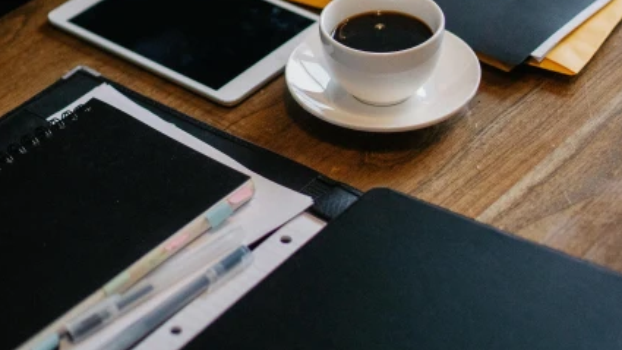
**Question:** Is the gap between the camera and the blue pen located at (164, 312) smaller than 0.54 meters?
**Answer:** no

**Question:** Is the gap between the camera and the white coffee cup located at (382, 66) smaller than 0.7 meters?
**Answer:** no

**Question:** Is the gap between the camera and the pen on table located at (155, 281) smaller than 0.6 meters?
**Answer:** no

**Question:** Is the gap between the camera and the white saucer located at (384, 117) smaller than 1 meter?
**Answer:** no

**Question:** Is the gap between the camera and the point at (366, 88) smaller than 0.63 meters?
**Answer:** no

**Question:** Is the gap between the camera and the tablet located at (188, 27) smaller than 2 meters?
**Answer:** yes

